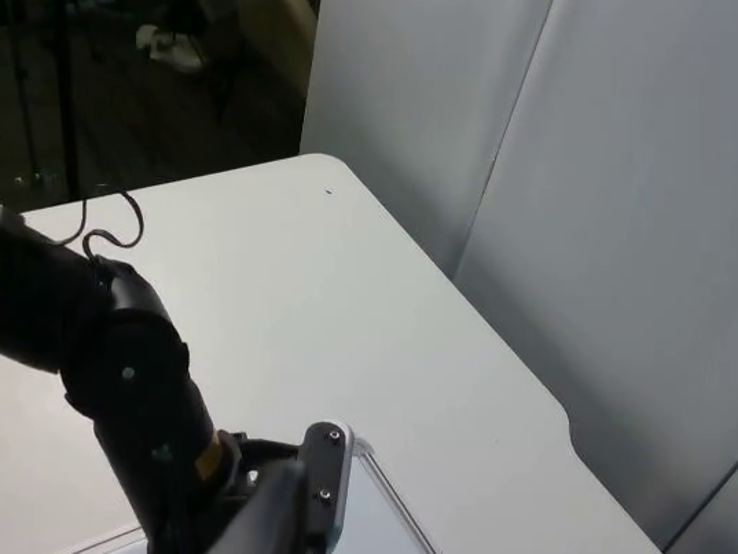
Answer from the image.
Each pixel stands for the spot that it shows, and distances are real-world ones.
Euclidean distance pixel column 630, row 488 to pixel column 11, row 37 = 2012 millimeters.
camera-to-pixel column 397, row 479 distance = 776 millimeters.
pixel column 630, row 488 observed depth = 881 millimeters.
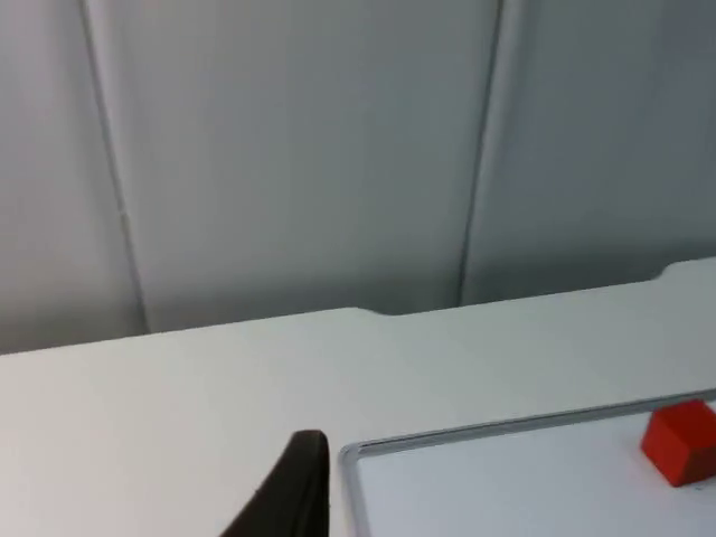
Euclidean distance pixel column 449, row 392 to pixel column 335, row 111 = 316 millimeters.
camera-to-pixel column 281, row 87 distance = 700 millimeters.
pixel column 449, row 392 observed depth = 697 millimeters.
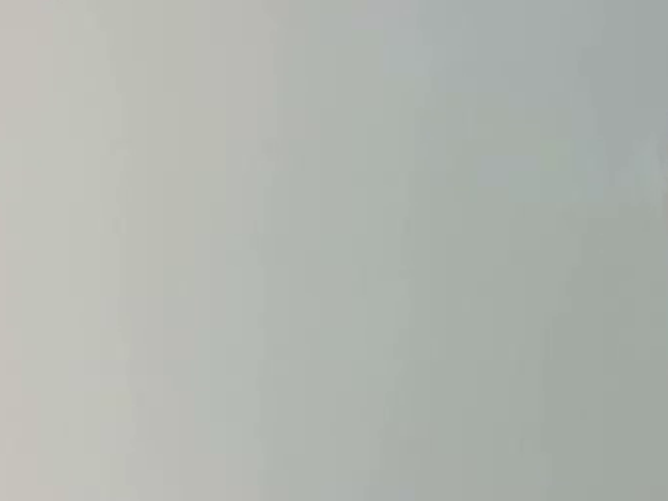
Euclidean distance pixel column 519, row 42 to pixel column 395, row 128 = 94 millimeters.
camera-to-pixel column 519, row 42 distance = 655 millimeters.
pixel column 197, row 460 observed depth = 478 millimeters.
